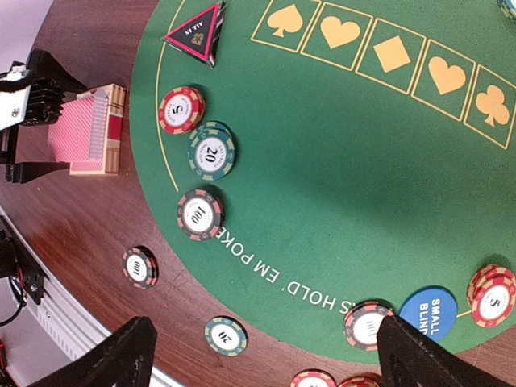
Distance from the jaw tips to the striped round poker chips near [200, 214] along the approach axis?
[1] 49.4 centimeters
[2] 24.4 centimeters
[3] 6.0 centimeters
[4] 12.1 centimeters
[4] 12.1 centimeters
What left-right shift would put the TCP in line with the striped round poker chips near [200, 214]?
[1] right by 5.0 centimeters
[2] left by 5.0 centimeters
[2] left by 5.0 centimeters
